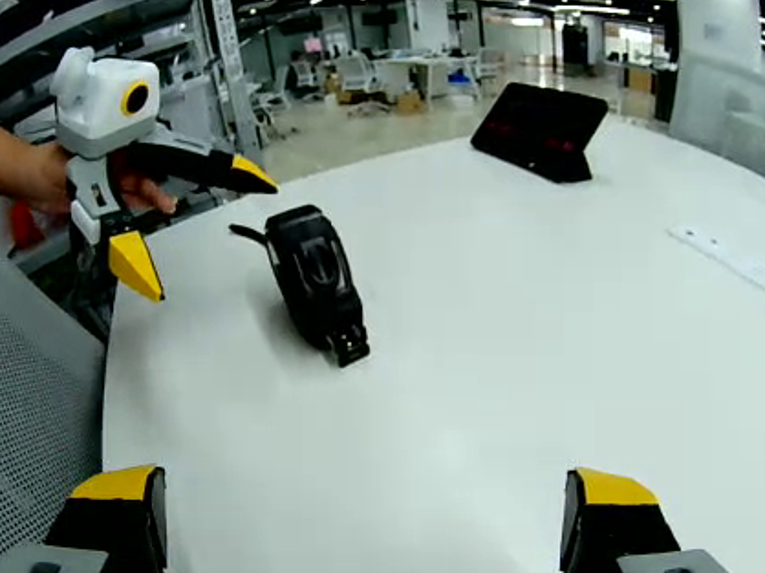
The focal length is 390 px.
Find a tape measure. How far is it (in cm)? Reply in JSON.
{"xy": [313, 277], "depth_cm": 25.6}
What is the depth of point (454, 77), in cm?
433.4
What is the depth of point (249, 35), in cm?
476.7
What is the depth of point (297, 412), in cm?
23.1
